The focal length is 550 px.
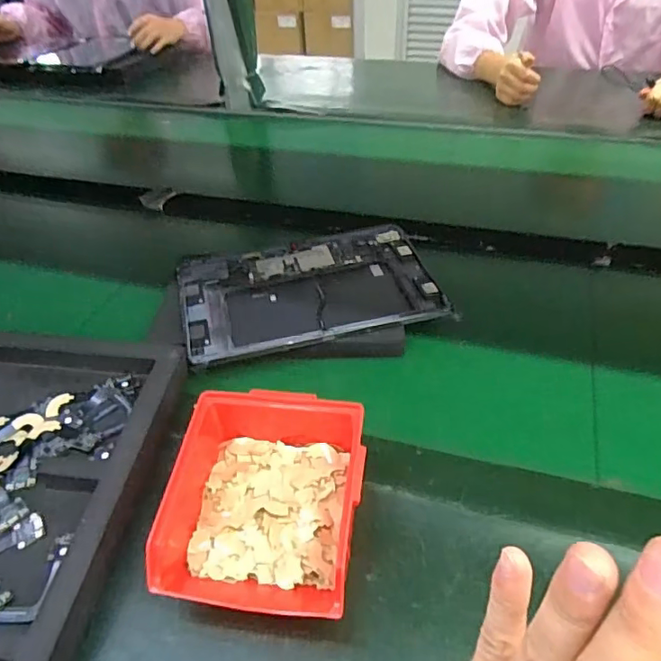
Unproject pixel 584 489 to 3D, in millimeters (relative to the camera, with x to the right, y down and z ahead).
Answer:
(187, 117, 402)

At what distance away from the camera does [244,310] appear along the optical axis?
54.5 centimetres

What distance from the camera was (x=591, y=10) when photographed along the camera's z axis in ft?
3.84

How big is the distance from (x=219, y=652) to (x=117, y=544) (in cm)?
10.2

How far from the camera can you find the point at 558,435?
1.495ft

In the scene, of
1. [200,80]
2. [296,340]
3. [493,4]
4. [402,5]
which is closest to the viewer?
[296,340]

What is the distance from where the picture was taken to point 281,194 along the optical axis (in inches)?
41.49

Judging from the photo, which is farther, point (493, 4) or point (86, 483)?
point (493, 4)

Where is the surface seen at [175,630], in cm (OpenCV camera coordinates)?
(-9.9, 19.2, 34.9)

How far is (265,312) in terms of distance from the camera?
53.9 cm

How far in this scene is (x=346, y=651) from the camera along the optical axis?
33.4 centimetres

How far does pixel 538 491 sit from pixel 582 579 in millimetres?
265

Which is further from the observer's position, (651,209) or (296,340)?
(651,209)

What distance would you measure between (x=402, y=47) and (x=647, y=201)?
5.572 feet

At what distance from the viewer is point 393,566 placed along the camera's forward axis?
0.37m

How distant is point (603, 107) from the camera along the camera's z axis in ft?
4.33

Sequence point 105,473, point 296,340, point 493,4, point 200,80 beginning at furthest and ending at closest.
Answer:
1. point 200,80
2. point 493,4
3. point 296,340
4. point 105,473

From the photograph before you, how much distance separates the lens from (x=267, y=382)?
19.32 inches

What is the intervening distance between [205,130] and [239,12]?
0.22 m

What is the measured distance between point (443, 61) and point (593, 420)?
0.91 metres

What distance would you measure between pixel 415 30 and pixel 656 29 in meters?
1.48

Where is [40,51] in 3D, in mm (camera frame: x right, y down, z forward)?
(-695, -667, 1306)
